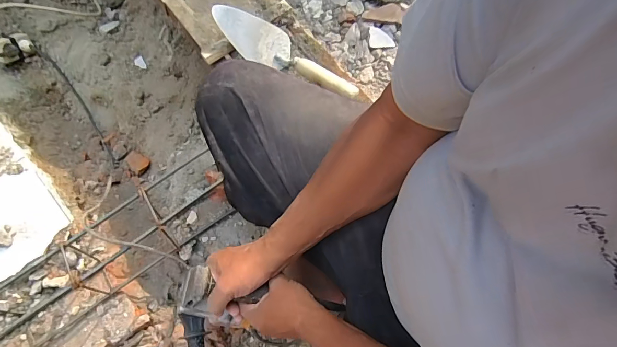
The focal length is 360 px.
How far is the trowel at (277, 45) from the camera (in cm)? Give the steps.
Opposite edges: (213, 18), (360, 92)
Physical size ≈ 32.3 cm
Apparent size = √((360 - 213)² + (92 - 18)²) = 165 px
Depth = focal length × physical size / apparent size = 360 × 32.3 / 165 = 70.5 cm
